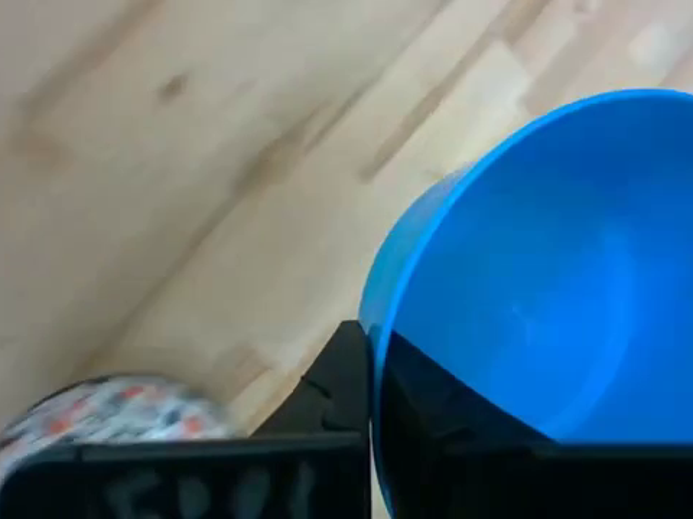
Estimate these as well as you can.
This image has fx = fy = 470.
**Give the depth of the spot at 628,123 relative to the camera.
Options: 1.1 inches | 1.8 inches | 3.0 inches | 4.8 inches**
4.8 inches

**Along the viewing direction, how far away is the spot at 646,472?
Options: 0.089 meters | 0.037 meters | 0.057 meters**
0.037 meters

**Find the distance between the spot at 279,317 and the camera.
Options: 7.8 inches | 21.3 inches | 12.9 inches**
12.9 inches

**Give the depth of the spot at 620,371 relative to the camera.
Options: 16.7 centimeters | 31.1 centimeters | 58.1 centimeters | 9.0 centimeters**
16.7 centimeters

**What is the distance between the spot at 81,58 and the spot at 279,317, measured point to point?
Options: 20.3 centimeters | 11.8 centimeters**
20.3 centimeters

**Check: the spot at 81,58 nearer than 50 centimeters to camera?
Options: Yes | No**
Yes

